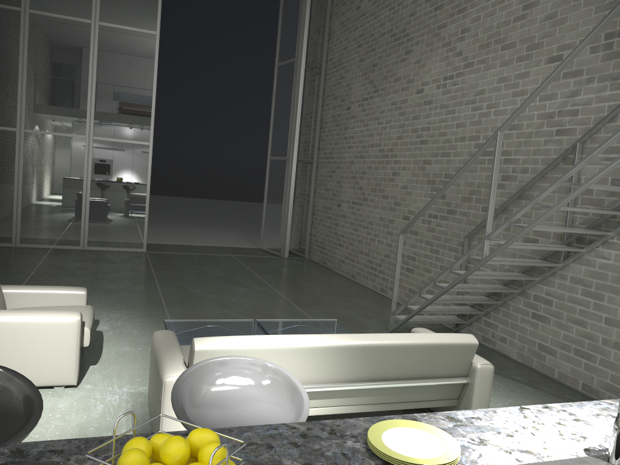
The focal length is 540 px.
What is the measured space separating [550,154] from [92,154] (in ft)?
25.0

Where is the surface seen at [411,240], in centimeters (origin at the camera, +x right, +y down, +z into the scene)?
(139, 10, 738)

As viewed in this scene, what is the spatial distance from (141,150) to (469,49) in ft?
20.0

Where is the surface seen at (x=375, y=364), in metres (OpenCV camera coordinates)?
(0.39, 0.79, 3.22)

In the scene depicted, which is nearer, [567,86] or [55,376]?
[55,376]

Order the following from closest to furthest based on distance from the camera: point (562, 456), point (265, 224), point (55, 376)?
point (562, 456) < point (55, 376) < point (265, 224)

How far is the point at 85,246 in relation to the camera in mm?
9667

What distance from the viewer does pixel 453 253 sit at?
6460 mm

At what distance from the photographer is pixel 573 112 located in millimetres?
4863

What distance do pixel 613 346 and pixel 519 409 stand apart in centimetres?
334

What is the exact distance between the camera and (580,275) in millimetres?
4690

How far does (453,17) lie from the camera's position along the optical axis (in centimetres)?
672

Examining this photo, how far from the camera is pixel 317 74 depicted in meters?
11.0

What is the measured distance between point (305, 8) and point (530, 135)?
259 inches

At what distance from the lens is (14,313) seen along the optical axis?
11.8 feet

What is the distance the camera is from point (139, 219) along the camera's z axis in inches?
392

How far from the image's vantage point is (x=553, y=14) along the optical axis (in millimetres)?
5147

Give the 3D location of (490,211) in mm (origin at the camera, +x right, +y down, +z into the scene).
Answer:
(1508, -174, 4480)

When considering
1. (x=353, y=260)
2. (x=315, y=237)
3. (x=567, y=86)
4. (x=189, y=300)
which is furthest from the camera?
(x=315, y=237)

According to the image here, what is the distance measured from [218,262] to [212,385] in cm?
787

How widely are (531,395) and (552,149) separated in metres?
2.27

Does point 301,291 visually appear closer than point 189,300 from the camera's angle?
No

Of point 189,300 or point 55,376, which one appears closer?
point 55,376
